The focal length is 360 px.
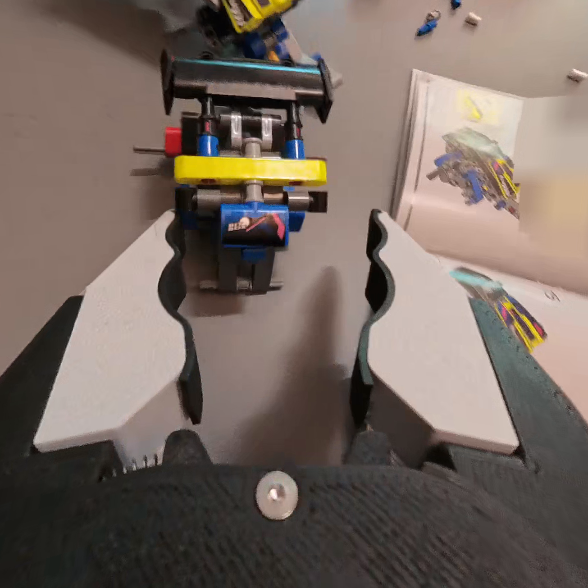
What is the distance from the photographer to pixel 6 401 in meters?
0.066

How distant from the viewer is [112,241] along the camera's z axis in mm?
174

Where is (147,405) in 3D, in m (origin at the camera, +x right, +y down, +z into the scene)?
(-0.026, 0.019, 0.067)

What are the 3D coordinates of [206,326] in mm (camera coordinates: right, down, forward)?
(-41, 12, 169)

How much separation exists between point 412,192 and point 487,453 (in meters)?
0.150

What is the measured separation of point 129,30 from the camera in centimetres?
21.5

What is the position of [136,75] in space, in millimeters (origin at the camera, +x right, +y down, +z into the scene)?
(-99, -139, 205)

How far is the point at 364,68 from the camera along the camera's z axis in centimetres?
22.8

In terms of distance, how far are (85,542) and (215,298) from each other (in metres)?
0.128

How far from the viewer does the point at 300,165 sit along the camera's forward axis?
12.8 cm

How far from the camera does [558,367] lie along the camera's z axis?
0.531 ft

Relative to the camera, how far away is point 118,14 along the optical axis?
0.218 meters

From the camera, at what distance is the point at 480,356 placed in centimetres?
7.9

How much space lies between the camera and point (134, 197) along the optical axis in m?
0.182
